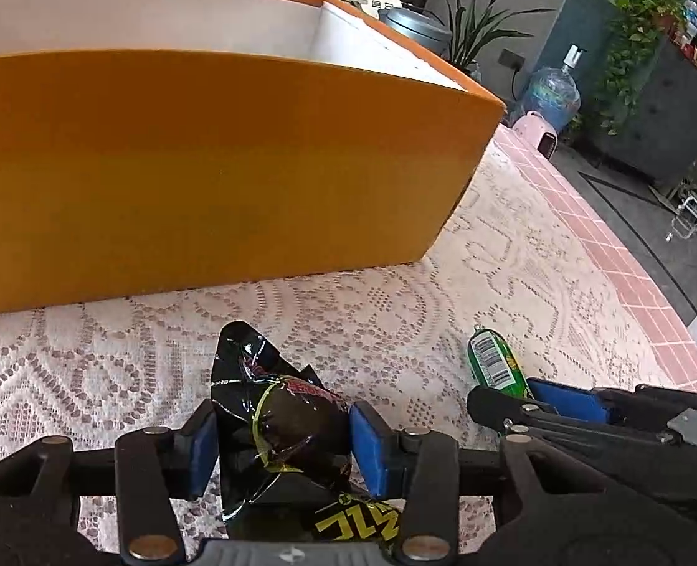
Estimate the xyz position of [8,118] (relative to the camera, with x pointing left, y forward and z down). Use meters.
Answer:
(0.105, 0.111, -0.054)

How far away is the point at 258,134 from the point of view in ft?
0.555

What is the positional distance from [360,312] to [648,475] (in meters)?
0.167

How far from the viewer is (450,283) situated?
0.299 metres

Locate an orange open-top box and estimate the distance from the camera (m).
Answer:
[140, 167], 0.153 m

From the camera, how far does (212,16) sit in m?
0.304

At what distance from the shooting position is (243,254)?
0.708 feet

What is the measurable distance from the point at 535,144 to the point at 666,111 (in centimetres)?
153.5

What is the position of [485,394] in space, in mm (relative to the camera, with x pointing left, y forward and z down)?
(-65, 207, 51)

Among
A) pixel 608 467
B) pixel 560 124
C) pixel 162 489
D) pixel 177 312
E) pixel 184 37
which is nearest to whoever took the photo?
pixel 162 489

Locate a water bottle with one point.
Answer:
(554,95)

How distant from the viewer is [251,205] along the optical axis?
19.5 centimetres

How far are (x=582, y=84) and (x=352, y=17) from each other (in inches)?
99.90

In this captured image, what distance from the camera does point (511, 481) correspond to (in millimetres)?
82

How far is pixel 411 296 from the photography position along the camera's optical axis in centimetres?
27.4

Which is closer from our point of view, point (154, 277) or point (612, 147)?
point (154, 277)

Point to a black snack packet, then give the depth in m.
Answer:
(283, 434), 0.132 m

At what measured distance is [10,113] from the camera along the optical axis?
0.111 m

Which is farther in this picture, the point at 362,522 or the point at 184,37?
the point at 184,37

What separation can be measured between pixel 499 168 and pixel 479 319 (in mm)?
275
